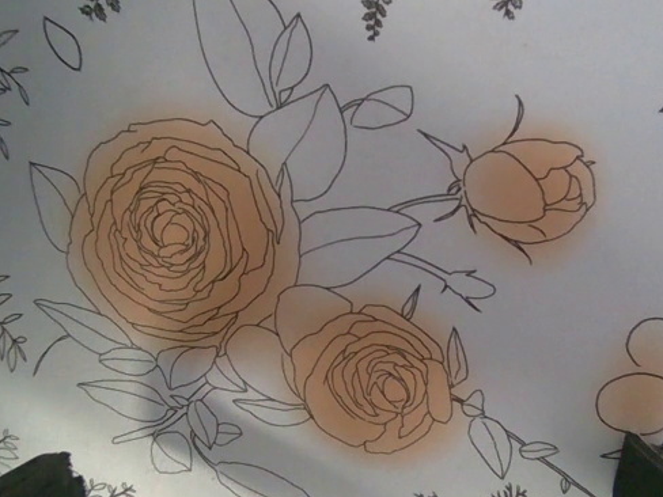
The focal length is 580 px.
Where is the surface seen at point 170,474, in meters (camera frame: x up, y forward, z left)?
(-0.043, 0.110, 0.031)

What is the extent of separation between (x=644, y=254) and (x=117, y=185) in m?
0.09

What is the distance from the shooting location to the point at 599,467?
0.09 meters

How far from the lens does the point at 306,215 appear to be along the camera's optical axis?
0.10 meters

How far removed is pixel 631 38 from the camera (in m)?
0.08

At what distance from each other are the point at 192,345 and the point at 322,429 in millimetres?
28

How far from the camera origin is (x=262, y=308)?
10.0cm

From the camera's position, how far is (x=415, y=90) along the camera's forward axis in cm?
8.8

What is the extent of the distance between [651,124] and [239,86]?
0.06 meters

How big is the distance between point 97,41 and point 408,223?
0.189 ft

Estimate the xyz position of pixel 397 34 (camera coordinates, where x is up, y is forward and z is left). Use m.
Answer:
(0.031, 0.087, -0.010)

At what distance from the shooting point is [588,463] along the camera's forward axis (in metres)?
0.09

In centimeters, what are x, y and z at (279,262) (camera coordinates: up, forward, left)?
(-0.2, 9.7, 0.9)

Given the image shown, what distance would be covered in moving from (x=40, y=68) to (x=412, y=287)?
2.79 inches

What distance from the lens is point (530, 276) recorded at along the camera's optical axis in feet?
0.29

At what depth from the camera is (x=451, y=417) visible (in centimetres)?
9.7

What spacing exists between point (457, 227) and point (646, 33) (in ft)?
0.12

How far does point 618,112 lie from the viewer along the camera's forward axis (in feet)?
0.27
